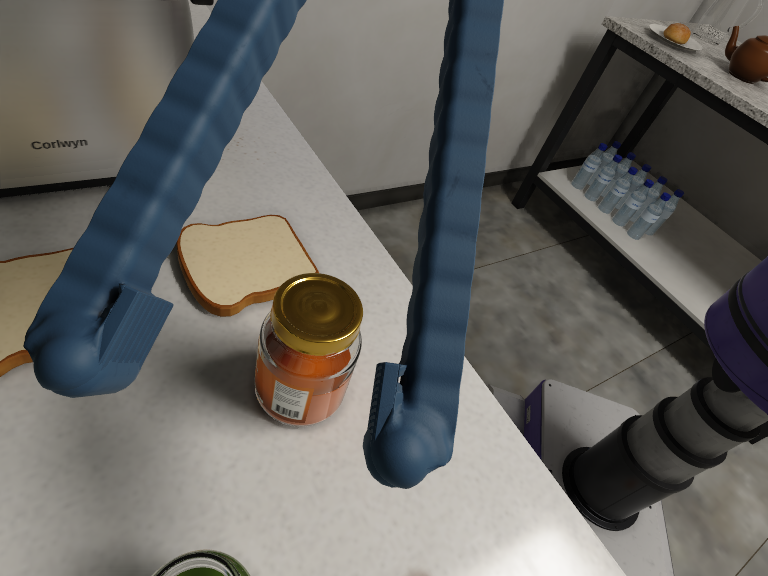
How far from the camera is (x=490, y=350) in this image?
168.3cm

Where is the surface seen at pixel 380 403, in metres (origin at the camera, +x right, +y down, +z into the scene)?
(-0.001, 0.043, 0.178)

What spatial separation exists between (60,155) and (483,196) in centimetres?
208.1

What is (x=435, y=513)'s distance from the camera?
348 mm

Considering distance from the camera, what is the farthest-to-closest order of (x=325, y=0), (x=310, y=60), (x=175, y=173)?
(x=310, y=60) → (x=325, y=0) → (x=175, y=173)

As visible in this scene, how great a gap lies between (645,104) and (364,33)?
1800 mm

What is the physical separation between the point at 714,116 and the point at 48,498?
281.6 centimetres

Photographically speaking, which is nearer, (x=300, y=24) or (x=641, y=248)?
(x=300, y=24)

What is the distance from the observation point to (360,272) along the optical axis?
492mm

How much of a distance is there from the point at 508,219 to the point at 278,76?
1.272 metres

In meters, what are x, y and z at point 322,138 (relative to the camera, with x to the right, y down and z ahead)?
(-0.214, -0.519, 1.657)

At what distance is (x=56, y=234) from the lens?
43.0cm

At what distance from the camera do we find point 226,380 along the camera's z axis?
377mm

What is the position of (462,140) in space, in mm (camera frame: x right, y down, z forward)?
(33, -62, 201)

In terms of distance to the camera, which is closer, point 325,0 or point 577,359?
point 325,0

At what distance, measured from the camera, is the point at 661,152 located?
8.212 ft

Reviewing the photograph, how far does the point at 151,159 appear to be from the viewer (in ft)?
0.619

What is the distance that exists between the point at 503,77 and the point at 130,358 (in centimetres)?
199.2

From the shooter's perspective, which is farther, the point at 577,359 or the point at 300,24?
the point at 577,359

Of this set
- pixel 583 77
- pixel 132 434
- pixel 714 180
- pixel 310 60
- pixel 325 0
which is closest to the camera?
pixel 132 434

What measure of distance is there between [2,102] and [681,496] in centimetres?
182.8

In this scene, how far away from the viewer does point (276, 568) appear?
11.84 inches

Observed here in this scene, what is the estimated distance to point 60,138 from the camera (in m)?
0.422
